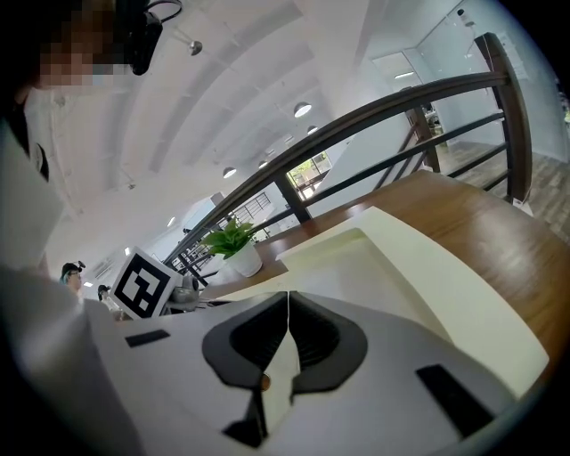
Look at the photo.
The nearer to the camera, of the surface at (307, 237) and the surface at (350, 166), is the surface at (307, 237).
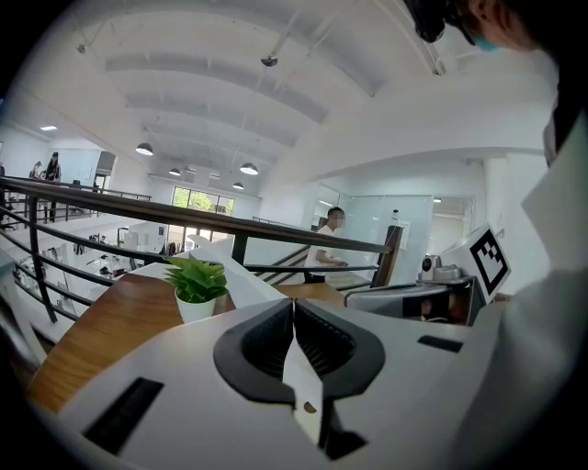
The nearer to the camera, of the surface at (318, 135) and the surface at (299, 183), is the surface at (318, 135).
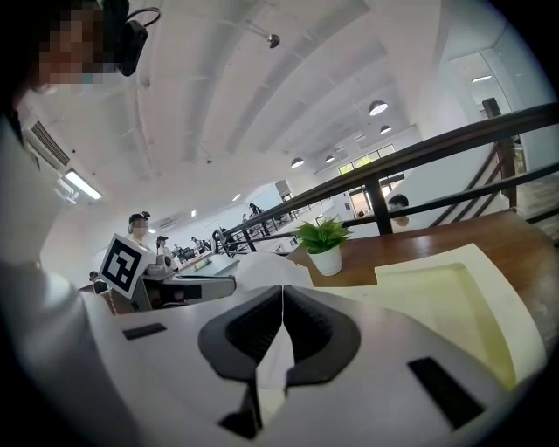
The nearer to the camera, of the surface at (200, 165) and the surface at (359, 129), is the surface at (200, 165).
